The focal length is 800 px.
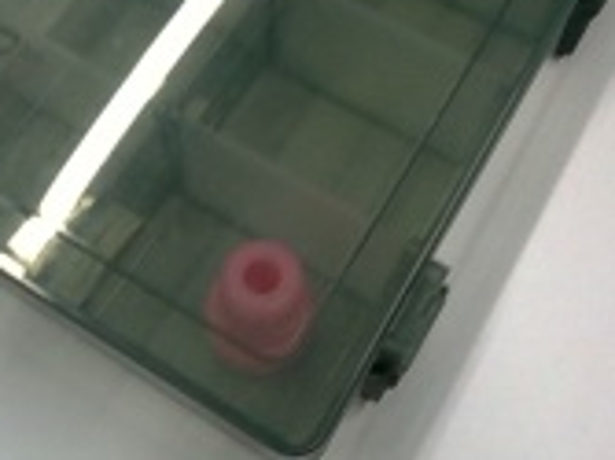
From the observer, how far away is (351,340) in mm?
156

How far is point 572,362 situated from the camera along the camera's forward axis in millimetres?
205

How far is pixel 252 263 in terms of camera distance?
0.167 meters

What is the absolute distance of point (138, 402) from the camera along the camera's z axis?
0.628 feet

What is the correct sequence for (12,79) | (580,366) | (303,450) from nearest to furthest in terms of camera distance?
(303,450) → (12,79) → (580,366)

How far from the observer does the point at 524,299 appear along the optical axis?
0.211m

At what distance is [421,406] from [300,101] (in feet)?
0.292

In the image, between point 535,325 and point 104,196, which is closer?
point 104,196

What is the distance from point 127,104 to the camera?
17.6 cm

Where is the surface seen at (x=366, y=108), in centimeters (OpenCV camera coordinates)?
(1.6, -3.4, 22.2)

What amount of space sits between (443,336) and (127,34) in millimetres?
122

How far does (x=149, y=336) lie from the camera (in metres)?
0.153

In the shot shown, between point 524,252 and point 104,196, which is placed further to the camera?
point 524,252

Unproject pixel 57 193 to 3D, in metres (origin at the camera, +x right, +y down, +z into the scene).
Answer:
(-0.053, -0.008, 0.165)

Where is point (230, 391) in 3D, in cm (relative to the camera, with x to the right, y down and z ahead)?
(-1.5, 3.0, 15.0)

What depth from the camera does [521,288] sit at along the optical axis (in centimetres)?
21.2

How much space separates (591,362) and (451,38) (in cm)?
10.0

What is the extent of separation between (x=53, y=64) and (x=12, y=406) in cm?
8.3

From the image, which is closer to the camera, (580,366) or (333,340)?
(333,340)

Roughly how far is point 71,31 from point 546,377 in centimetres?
16.1

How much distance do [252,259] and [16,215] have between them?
0.050 metres

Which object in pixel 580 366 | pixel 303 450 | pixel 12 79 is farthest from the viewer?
pixel 580 366

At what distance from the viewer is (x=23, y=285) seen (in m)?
0.155
